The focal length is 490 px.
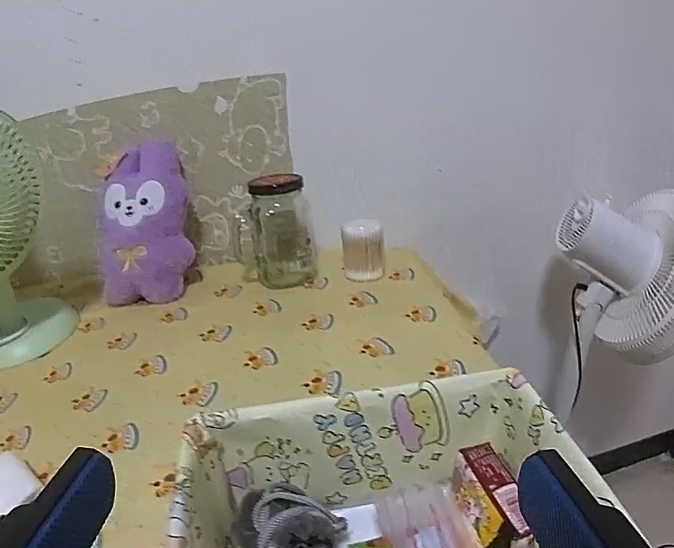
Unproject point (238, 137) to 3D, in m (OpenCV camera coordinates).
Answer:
(-0.140, -0.199, 0.678)

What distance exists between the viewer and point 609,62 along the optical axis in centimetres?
70.3

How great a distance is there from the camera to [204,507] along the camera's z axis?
0.702 ft

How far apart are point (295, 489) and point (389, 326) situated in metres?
0.29

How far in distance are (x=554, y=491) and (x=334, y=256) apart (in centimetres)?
66.0

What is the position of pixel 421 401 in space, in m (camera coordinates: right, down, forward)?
(0.048, 0.071, 0.265)

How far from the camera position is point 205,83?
64.1 centimetres

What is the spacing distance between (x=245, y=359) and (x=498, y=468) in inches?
11.90

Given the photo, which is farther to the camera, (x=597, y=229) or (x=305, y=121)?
(x=305, y=121)

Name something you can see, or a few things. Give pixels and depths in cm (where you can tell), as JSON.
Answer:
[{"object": "fabric storage basket", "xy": [477, 403], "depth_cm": 27.2}, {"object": "grey knitted pouch", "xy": [290, 534], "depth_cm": 21.4}, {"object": "table", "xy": [176, 394], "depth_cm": 43.4}, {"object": "patterned board", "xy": [238, 125], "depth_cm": 67.2}, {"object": "purple plush rabbit", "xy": [146, 237], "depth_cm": 60.2}, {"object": "lidded glass jar", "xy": [279, 233]}]

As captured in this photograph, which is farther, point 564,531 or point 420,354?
point 420,354

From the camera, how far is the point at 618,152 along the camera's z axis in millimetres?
769

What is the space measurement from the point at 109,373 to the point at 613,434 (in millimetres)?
1157

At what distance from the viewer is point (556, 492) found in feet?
0.28

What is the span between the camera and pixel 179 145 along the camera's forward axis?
0.67m

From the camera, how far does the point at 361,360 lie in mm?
468

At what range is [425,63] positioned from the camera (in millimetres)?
675
